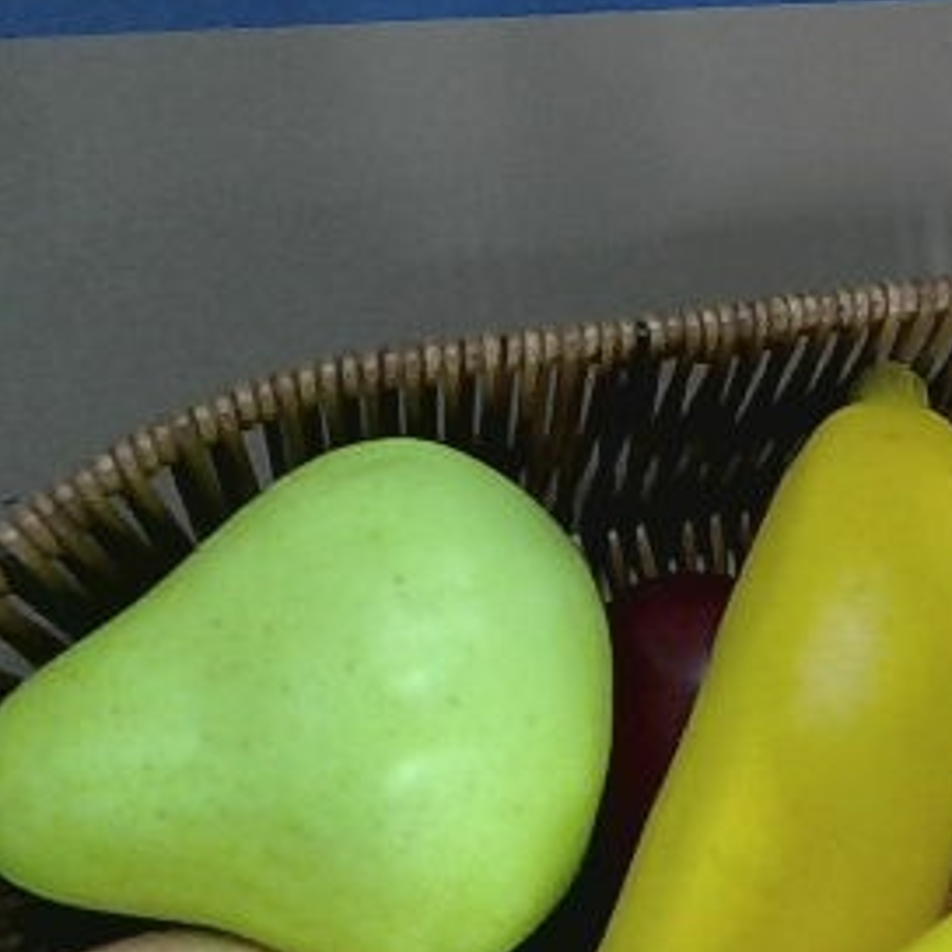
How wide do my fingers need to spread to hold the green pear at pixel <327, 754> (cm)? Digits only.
7.3
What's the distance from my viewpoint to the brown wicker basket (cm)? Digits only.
27.5
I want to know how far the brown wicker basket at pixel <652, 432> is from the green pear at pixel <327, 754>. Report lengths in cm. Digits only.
9.0
